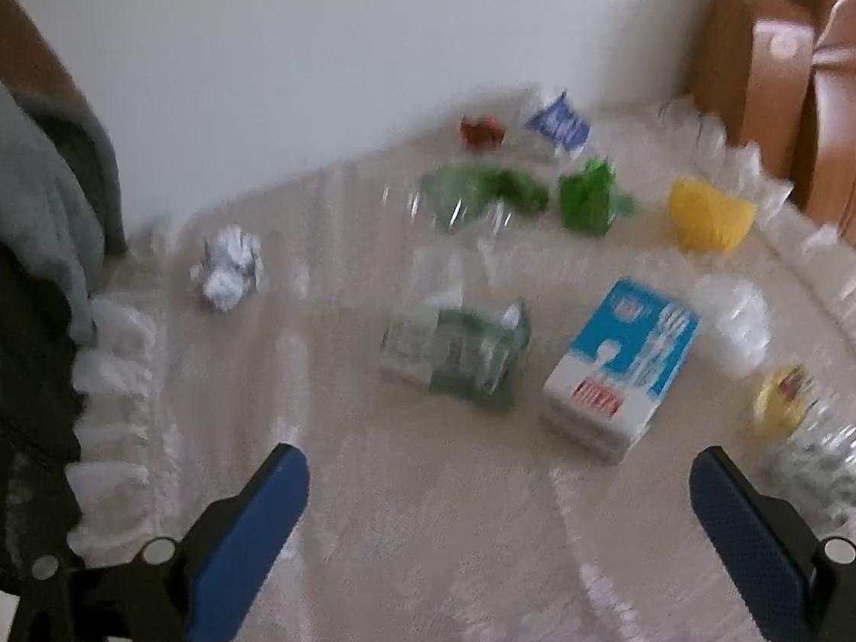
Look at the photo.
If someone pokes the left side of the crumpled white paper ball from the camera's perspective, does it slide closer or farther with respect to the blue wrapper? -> closer
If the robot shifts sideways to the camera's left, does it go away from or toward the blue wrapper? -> away from
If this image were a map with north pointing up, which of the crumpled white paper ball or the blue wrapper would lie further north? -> the blue wrapper
